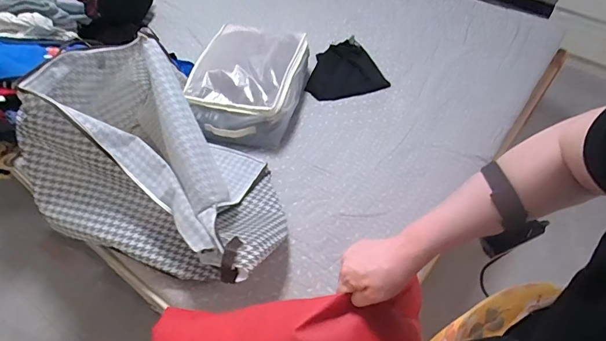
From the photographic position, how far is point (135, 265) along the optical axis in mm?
1043

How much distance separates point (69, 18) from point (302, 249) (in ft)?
3.701

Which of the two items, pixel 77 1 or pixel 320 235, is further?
pixel 77 1

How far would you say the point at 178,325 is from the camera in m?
0.631

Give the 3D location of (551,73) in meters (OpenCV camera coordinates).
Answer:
(1.085, -0.421, 1.736)

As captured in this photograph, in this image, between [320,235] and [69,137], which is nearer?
[69,137]

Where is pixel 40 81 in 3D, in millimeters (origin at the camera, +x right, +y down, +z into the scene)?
(-608, -206, 921)

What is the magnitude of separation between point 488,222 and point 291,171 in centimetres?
82.2

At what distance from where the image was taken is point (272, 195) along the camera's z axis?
3.777ft

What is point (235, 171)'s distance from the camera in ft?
3.798

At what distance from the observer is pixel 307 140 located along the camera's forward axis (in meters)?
1.304

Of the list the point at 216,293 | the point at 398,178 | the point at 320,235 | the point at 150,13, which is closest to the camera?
the point at 216,293

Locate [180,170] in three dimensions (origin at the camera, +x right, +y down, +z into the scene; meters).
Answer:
(-0.276, -0.001, 0.896)

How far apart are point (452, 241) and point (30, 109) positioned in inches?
35.57

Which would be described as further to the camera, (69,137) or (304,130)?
(304,130)

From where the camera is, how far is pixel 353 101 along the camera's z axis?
1.413m

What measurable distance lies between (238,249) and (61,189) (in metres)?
0.517

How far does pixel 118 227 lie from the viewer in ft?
3.235

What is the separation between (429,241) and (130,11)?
5.495 ft

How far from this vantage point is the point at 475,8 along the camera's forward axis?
1.558 metres

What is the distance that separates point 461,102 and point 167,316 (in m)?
1.224

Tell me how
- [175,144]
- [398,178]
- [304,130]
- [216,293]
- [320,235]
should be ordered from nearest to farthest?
[175,144] → [216,293] → [320,235] → [398,178] → [304,130]

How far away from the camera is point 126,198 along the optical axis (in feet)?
3.382
